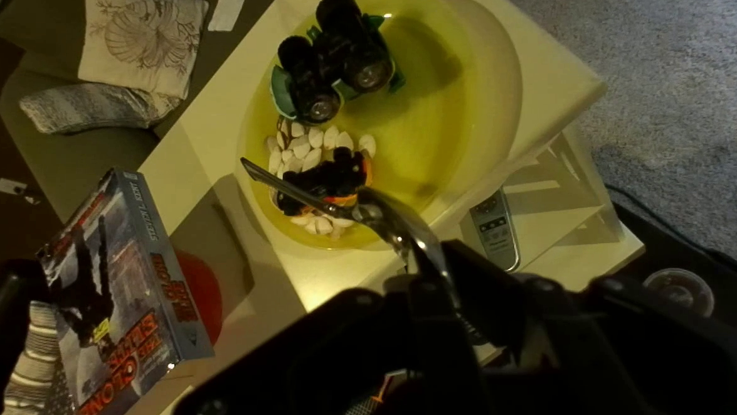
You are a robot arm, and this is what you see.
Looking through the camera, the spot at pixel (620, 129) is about 1.30m away.
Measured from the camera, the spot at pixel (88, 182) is 1.65m away.
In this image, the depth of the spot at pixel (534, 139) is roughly 0.27m.
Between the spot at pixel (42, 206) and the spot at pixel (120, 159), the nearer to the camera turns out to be the spot at pixel (120, 159).
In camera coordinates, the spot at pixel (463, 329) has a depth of 0.10m.
